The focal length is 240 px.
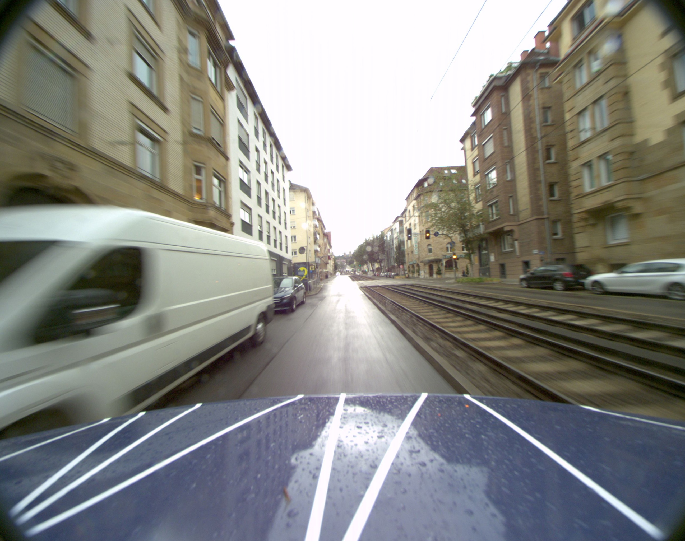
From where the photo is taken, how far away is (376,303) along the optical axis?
1527 centimetres

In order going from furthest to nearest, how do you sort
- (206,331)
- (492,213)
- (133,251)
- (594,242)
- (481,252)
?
1. (481,252)
2. (492,213)
3. (594,242)
4. (206,331)
5. (133,251)

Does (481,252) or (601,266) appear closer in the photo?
(601,266)

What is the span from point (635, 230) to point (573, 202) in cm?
425

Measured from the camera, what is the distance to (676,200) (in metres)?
11.5

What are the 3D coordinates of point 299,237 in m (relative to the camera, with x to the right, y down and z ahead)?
(-8.69, -7.05, 46.98)

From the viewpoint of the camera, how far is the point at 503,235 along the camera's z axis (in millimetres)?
24276

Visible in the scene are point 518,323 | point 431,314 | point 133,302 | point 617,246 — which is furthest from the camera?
point 617,246

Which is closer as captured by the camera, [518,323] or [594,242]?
[518,323]

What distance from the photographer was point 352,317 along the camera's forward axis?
1078 cm

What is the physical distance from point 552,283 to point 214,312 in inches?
660

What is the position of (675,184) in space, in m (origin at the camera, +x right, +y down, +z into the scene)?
(15.90, -4.26, 11.53)

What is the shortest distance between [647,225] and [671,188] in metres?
1.90

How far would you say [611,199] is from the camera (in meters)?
13.7

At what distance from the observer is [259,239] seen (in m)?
19.7

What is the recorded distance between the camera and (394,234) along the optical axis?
77261 mm

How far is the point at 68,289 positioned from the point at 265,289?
4.06 metres

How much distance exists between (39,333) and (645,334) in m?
10.4

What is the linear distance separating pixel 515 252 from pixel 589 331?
18968 mm

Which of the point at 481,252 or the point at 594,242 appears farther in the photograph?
the point at 481,252

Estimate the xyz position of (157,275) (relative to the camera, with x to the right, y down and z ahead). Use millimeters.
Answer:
(-2106, 25, 2726)

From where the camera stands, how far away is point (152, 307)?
2577 millimetres

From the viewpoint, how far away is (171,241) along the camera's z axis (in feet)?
10.0
